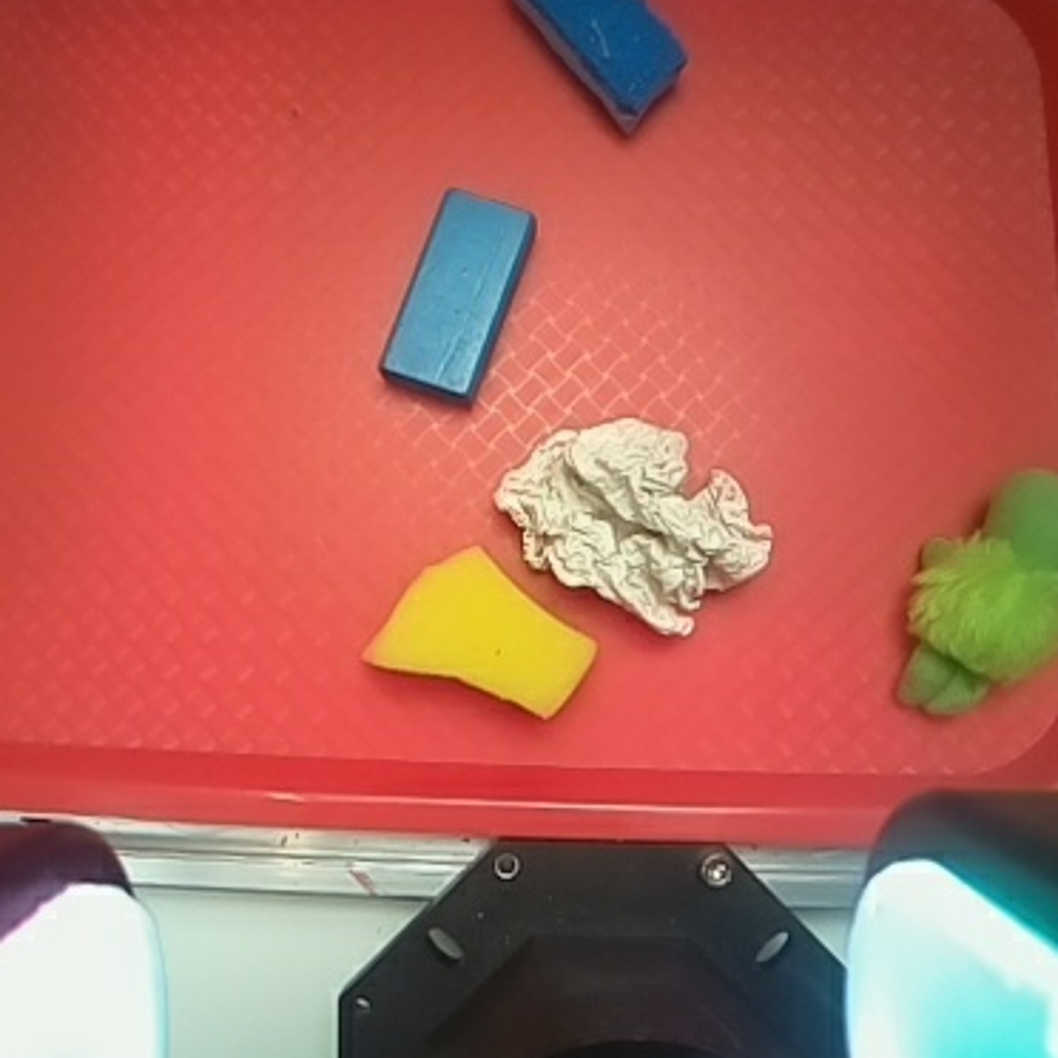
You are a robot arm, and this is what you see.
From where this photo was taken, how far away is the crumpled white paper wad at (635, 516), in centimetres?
25.8 centimetres
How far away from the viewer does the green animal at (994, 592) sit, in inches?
10.0 inches
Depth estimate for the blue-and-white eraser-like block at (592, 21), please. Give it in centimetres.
28.8 centimetres
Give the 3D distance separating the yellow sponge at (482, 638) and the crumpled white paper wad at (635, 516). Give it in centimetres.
5.4 centimetres
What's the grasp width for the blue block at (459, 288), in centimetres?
2.9 centimetres
